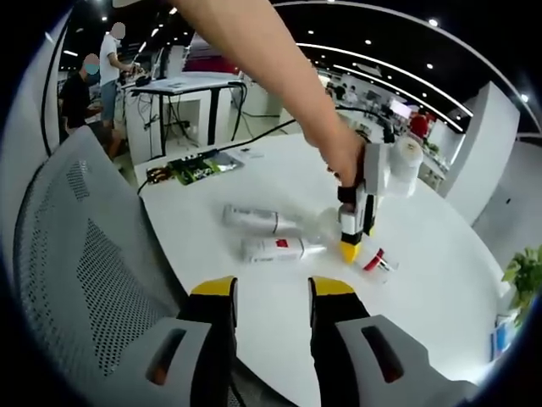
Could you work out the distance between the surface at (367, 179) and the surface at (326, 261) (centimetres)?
14.6

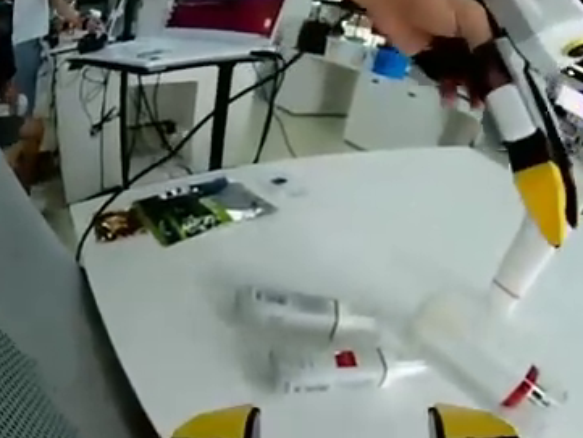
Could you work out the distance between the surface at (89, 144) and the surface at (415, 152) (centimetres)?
153.4

